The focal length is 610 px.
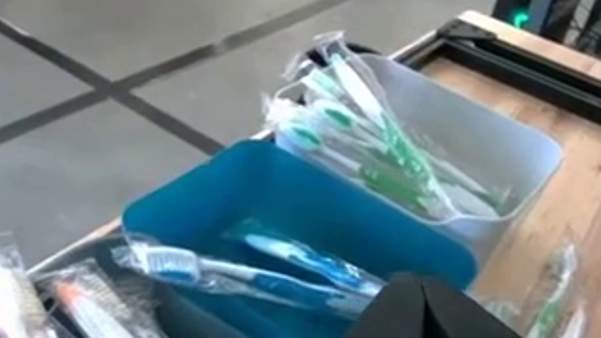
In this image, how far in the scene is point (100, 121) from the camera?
6.724ft

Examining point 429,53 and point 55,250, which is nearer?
point 429,53

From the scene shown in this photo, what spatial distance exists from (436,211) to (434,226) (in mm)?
47

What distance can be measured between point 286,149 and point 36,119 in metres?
1.790

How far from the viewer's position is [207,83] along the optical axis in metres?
2.323

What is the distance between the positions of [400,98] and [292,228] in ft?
0.529

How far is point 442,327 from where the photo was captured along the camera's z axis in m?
0.081

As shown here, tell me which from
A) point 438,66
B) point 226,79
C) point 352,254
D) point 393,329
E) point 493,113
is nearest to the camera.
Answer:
point 393,329

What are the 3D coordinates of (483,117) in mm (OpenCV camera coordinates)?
(149, -42, 485)

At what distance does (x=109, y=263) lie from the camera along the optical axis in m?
0.321

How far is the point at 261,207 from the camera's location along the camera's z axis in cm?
45.3

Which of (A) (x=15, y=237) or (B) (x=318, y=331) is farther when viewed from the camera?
(A) (x=15, y=237)

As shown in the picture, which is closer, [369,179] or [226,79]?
[369,179]

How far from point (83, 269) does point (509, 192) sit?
329 mm

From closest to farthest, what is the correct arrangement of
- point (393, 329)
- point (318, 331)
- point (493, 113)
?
point (393, 329) < point (318, 331) < point (493, 113)

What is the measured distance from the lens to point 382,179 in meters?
0.440

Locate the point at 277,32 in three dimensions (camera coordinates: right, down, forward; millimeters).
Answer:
(-94, -596, 2749)

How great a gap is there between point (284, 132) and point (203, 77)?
199.3 centimetres

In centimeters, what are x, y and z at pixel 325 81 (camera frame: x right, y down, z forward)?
(2.0, -6.5, 46.1)

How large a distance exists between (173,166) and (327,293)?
1.601m

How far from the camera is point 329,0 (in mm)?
3100

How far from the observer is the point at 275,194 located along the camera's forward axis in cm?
44.3

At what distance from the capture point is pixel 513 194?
47.7 centimetres
